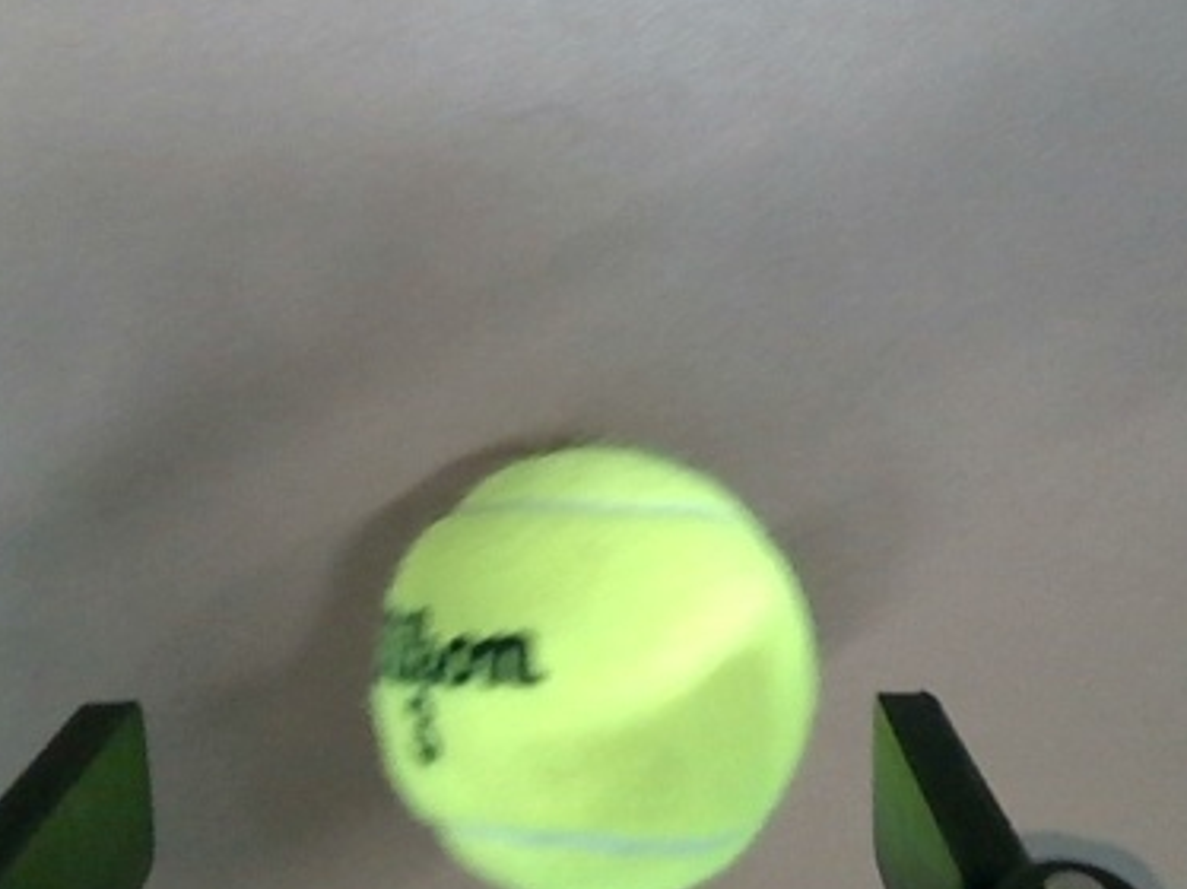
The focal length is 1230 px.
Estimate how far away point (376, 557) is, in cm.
22.3
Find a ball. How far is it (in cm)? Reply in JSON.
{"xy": [598, 658], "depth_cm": 17.0}
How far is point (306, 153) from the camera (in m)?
0.212
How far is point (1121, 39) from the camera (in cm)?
22.5
